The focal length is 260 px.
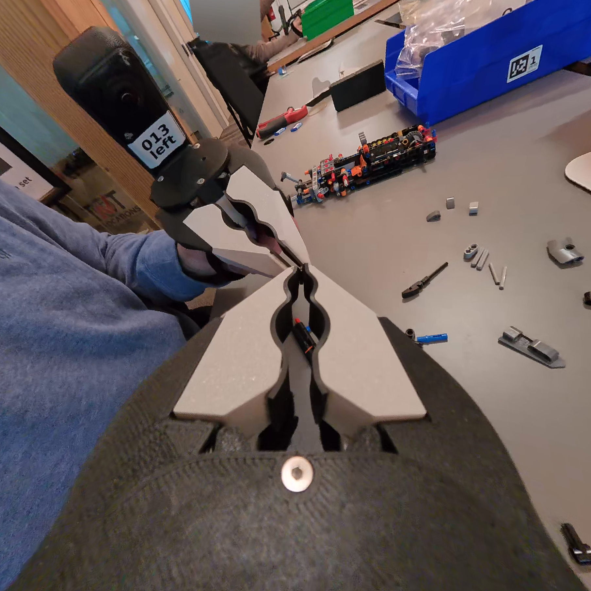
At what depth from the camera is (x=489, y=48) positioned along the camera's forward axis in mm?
356

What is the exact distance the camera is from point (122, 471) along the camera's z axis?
5.4cm

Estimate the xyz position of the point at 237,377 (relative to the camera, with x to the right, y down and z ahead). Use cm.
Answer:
(-1.6, 2.3, 7.3)

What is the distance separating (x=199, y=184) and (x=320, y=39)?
5.803 ft

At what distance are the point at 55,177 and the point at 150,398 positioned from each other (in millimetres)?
842

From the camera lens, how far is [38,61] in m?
0.49

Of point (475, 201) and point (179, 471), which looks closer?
point (179, 471)

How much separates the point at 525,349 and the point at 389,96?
0.64 meters

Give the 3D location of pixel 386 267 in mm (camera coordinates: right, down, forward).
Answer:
(104, -32, 297)

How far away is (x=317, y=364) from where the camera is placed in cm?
7.7

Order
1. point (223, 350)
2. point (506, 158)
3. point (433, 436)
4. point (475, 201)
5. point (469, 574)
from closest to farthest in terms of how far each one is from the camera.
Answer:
point (469, 574), point (433, 436), point (223, 350), point (475, 201), point (506, 158)

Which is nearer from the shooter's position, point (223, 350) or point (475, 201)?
point (223, 350)

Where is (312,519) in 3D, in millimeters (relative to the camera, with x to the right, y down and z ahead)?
(3, 37, 44)

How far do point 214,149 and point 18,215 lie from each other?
0.764ft

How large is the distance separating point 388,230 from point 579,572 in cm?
30.1

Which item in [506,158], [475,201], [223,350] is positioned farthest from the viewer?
[506,158]

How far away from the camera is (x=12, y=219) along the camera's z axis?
267mm

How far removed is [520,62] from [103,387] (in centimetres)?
66.2

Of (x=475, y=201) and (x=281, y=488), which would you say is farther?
(x=475, y=201)

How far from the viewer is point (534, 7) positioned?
325 millimetres

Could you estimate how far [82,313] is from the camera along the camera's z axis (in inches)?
10.06

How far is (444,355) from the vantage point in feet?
0.71

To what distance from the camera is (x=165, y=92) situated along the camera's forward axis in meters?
3.82
